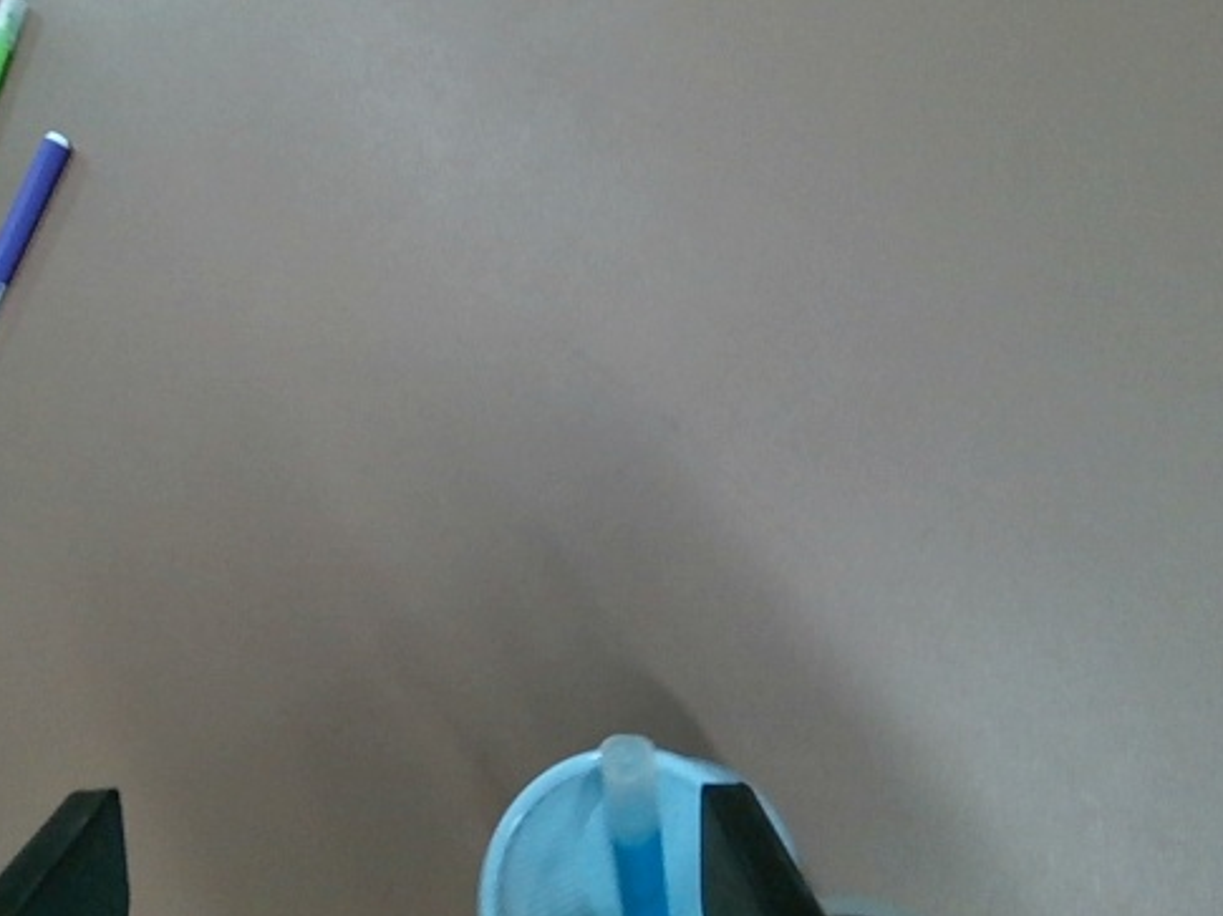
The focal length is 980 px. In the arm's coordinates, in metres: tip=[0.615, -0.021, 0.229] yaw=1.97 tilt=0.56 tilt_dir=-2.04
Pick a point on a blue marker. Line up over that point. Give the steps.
Blue marker: pixel (636, 871)
Going straight down, the gripper lands at: (608, 778)
Error right in the image ≈ -0.003 m
Error up in the image ≈ -0.029 m
Image right, in the arm's axes = (cos(yaw), sin(yaw)) = (cos(1.97), sin(1.97)) = (-0.389, 0.921)
Image up, in the arm's axes = (-sin(yaw), cos(yaw)) = (-0.921, -0.389)
Move = error right × image right + error up × image up = -0.003 × (-0.389, 0.921) + (-0.029) × (-0.921, -0.389) = (0.028, 0.009) m
Target = tip + move = (0.615, -0.021) + (0.028, 0.009) = (0.643, -0.012) m
Distance to move = √(0.028² + 0.009²) = 0.029 m
Already lined up (within 0.02 m)? 0.029 ≥ 0.02, so no
